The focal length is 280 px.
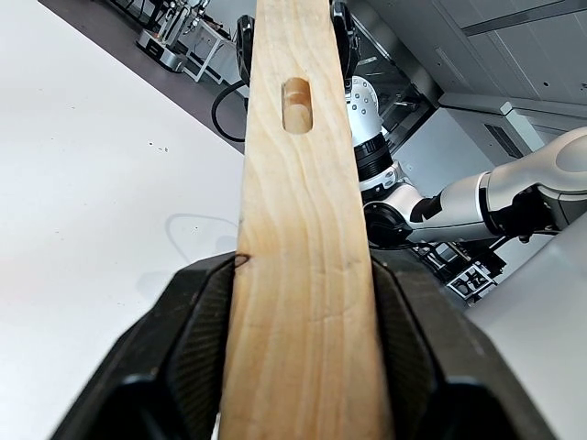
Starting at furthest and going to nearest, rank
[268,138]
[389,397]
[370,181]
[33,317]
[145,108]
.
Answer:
[145,108]
[370,181]
[33,317]
[268,138]
[389,397]

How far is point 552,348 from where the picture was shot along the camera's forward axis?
0.168 metres

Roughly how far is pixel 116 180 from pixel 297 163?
0.913ft

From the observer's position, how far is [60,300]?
0.585ft

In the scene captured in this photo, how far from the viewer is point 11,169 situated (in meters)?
0.219

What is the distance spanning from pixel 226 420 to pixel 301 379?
0.019m

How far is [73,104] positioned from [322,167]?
1.305 ft

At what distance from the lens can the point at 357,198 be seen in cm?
9.0

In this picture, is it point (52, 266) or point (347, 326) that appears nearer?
point (347, 326)

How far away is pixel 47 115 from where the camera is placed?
0.955 ft

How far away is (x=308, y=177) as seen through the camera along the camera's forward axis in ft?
0.300

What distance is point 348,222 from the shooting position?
0.086 meters

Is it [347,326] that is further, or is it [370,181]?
[370,181]

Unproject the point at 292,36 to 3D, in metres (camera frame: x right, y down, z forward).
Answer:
(-0.003, -0.086, 0.118)

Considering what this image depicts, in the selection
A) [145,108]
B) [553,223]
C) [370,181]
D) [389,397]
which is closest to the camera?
[389,397]

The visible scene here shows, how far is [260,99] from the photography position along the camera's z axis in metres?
0.102

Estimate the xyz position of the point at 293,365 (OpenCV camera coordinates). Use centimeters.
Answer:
(-0.1, 3.1, 6.8)

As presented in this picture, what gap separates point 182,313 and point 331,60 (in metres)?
0.109

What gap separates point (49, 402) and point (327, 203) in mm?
174

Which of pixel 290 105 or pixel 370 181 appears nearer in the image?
pixel 290 105

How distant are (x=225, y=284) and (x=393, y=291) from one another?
0.144 ft

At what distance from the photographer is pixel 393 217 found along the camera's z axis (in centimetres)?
32.4

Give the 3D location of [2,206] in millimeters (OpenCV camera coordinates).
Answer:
(-210, -24, 194)
